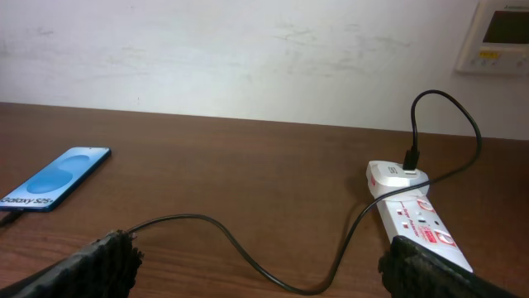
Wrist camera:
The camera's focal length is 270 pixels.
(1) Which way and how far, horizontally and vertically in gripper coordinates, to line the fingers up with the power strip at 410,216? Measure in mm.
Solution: It's 179 millimeters to the right and 139 millimeters down.
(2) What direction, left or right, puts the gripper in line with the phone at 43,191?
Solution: Left for the phone at 43,191.
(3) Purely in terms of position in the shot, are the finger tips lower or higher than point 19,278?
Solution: The finger tips are higher in the shot.
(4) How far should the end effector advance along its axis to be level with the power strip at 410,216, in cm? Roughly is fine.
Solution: 19 centimeters in the pointing direction.
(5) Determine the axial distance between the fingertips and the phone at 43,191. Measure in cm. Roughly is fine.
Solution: Looks like 23 centimeters.
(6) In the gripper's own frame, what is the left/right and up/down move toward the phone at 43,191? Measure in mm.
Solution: To line the gripper up with the phone at 43,191 in its own frame, it should move 303 millimeters to the left and 135 millimeters down.
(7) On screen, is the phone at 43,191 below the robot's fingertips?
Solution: No.
